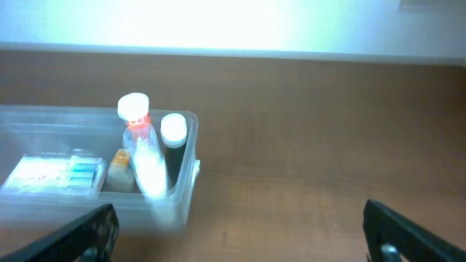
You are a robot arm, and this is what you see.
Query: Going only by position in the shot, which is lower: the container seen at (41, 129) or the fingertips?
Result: The fingertips
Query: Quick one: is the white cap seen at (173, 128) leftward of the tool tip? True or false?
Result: True
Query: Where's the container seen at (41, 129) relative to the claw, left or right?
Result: left
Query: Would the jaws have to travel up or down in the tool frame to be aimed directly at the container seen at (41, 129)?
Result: down
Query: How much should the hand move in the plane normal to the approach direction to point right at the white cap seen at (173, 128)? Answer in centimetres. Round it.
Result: left by 7, then down by 4
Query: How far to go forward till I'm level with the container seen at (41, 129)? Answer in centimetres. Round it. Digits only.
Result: 27
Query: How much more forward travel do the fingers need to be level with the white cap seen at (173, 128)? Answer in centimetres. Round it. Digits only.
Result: 18
